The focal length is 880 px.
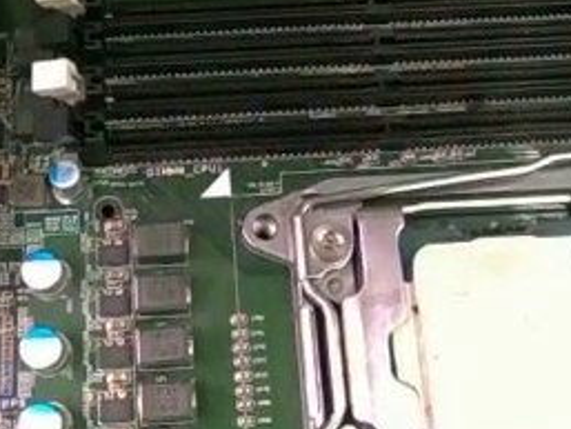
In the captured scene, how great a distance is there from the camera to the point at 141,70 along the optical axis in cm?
18.9

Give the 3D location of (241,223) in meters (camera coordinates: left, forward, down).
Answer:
(0.009, 0.185, 0.002)

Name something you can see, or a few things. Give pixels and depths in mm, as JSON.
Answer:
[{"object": "motherboard socket", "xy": [329, 343], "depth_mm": 175}, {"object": "cpu", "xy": [529, 352], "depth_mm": 175}]

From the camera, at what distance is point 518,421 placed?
171mm

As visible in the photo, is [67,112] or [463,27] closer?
[67,112]

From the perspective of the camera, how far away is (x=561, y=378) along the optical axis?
17.4 cm

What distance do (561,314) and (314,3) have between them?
8.4 centimetres

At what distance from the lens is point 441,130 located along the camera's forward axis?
0.628 feet

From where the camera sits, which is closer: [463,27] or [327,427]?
[327,427]

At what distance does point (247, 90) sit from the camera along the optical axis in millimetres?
191

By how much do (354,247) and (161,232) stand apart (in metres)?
0.04

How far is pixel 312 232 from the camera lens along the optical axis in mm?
181

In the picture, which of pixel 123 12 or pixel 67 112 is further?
pixel 123 12

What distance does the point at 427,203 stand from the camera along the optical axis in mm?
184

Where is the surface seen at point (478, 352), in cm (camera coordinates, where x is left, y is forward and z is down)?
(-3.7, 17.4, 2.6)

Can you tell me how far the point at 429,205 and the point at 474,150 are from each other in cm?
1.9

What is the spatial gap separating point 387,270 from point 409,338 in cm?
1.4

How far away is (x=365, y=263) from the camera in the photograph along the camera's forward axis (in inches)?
7.05
